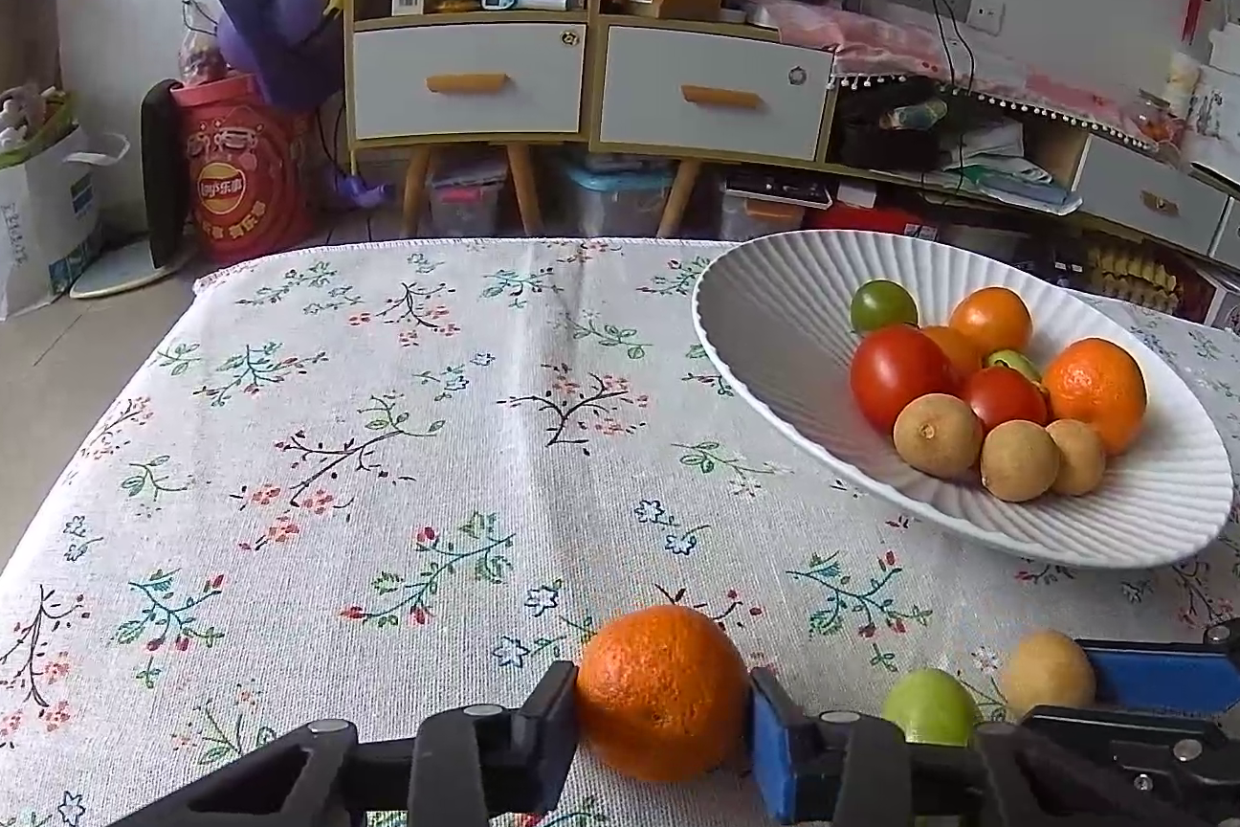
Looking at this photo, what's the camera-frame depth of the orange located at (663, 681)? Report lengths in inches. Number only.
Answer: 5.1
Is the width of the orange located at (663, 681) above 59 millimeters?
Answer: No
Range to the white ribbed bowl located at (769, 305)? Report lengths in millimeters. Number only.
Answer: 260
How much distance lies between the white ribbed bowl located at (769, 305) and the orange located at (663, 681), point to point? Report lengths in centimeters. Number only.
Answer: 17.5
